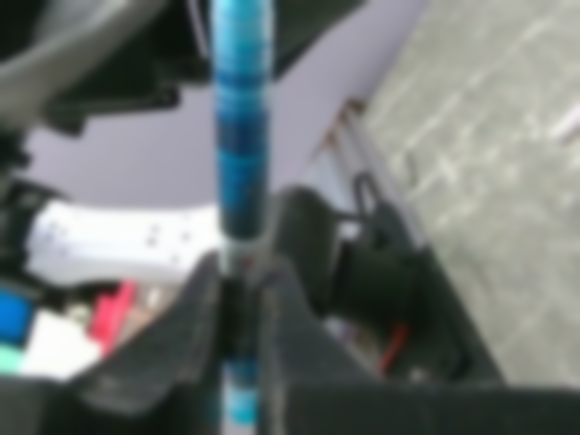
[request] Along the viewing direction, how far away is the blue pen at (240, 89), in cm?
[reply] 9.9
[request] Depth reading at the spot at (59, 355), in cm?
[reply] 270.2
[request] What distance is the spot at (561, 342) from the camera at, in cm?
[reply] 35.1
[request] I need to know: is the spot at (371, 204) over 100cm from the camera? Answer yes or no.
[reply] No.
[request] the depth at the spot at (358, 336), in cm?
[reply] 53.5
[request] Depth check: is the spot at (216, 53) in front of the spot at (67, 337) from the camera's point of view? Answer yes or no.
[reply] Yes.
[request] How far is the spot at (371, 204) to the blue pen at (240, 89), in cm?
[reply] 50.2
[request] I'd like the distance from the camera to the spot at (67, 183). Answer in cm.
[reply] 72.1
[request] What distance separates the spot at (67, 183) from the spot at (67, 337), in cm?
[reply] 226.1
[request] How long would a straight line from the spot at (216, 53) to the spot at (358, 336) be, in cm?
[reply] 46.2
